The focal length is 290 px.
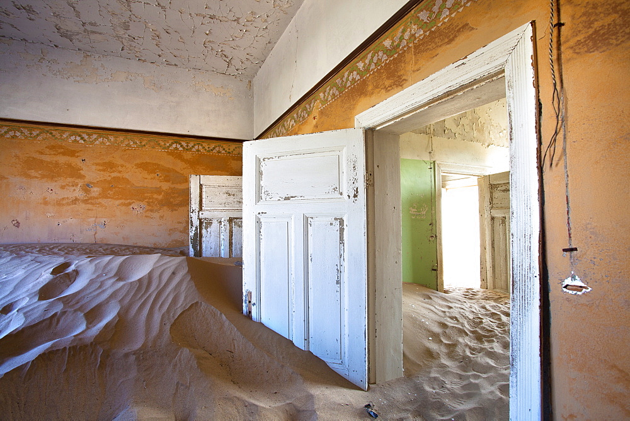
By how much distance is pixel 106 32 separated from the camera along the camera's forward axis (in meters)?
3.82

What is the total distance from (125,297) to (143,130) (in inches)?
131

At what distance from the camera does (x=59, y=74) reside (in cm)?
423

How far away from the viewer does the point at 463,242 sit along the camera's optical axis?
922cm

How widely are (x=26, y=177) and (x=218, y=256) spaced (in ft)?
9.56

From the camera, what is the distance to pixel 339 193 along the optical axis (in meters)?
2.09

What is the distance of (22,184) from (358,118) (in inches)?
192

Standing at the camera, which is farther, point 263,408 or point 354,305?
point 354,305

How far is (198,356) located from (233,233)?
9.04ft

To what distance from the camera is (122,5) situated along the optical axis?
3307mm

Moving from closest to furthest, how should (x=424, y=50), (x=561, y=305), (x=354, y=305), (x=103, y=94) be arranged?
1. (x=561, y=305)
2. (x=424, y=50)
3. (x=354, y=305)
4. (x=103, y=94)

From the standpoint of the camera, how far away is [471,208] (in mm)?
9820

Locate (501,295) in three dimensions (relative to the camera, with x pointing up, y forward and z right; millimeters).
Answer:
(-1238, 4227, 2699)

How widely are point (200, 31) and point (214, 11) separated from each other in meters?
0.53

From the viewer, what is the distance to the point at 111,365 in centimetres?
167

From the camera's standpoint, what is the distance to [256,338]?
7.18 ft

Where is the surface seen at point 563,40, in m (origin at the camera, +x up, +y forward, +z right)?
(0.60, 1.02, 0.87)

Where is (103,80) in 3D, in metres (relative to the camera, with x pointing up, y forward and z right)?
(1.95, 4.39, -3.18)

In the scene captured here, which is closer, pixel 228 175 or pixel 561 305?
pixel 561 305

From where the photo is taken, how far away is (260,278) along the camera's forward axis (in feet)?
7.95

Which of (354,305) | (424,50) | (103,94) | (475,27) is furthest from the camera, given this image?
(103,94)

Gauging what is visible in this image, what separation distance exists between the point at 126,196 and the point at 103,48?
7.05ft

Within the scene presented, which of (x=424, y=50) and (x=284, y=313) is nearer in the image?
(x=424, y=50)
